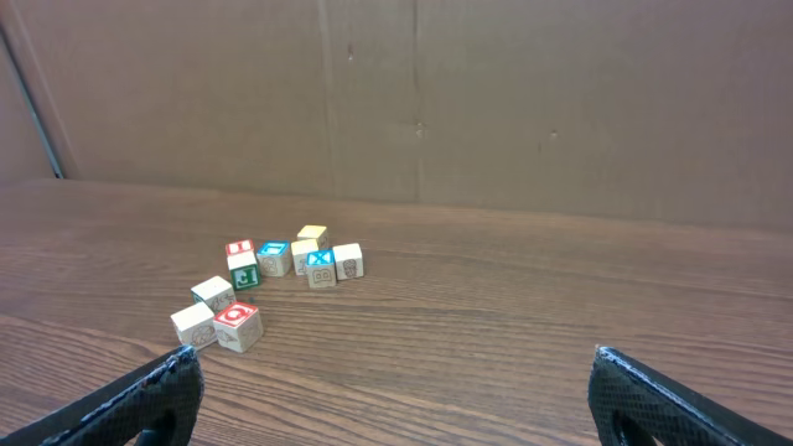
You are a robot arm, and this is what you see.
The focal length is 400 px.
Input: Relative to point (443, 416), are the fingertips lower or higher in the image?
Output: Higher
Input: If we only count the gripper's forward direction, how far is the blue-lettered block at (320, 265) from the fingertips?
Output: 306 millimetres
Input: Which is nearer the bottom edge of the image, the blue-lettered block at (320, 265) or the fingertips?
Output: The fingertips
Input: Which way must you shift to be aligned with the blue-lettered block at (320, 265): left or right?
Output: Left
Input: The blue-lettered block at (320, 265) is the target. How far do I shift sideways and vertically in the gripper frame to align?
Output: 81 millimetres left, 155 millimetres down
